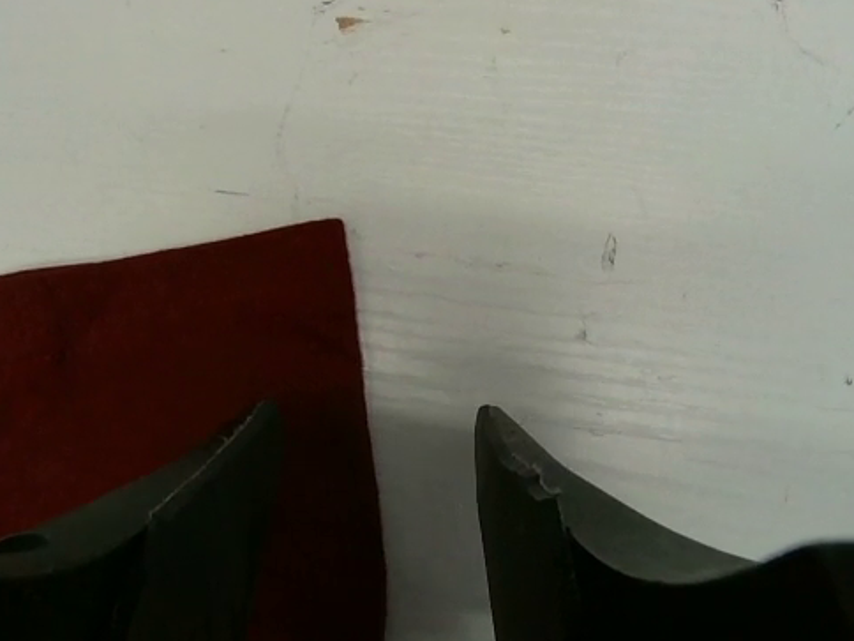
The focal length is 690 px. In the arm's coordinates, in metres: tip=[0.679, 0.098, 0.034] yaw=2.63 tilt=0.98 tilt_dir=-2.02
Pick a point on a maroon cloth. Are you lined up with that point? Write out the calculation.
Maroon cloth: pixel (6, 399)
Going straight down, the gripper lands at: (379, 420)
Gap right in the image ≈ -0.090 m
Gap up in the image ≈ 0.003 m
Image right, in the arm's axes = (cos(yaw), sin(yaw)) = (cos(2.63), sin(2.63)) = (-0.872, 0.490)
Image up, in the arm's axes = (-sin(yaw), cos(yaw)) = (-0.490, -0.872)
Move = gap right × image right + gap up × image up = -0.090 × (-0.872, 0.490) + 0.003 × (-0.490, -0.872) = (0.077, -0.047) m
Goal = tip + move = (0.679, 0.098) + (0.077, -0.047) = (0.756, 0.051) m
Length of the move = √(0.077² + (-0.047)²) = 0.090 m
Lined up (within 0.02 m)? 0.090 ≥ 0.02, so no
